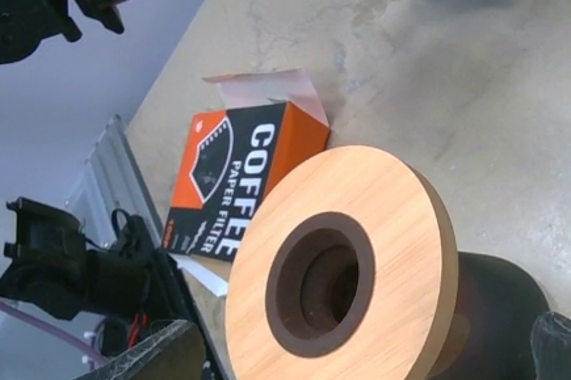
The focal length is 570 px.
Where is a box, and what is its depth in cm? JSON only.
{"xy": [251, 140], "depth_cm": 45.5}
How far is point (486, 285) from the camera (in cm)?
28.9
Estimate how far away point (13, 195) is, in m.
0.77
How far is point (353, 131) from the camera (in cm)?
45.8
